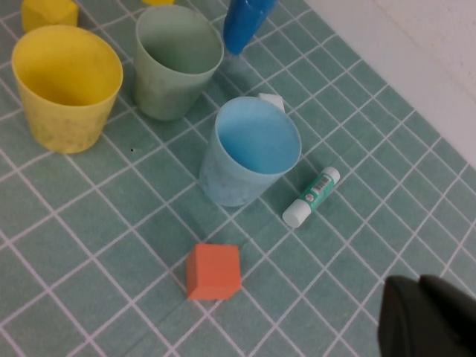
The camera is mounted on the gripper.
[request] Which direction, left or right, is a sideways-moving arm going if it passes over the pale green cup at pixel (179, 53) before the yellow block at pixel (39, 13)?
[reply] left
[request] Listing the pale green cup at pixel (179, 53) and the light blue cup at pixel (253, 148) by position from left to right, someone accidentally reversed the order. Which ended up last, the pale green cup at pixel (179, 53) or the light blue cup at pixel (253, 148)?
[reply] the pale green cup
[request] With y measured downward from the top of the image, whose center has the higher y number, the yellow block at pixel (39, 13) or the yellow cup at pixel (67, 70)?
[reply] the yellow cup
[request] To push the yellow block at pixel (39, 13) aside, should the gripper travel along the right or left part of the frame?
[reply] left
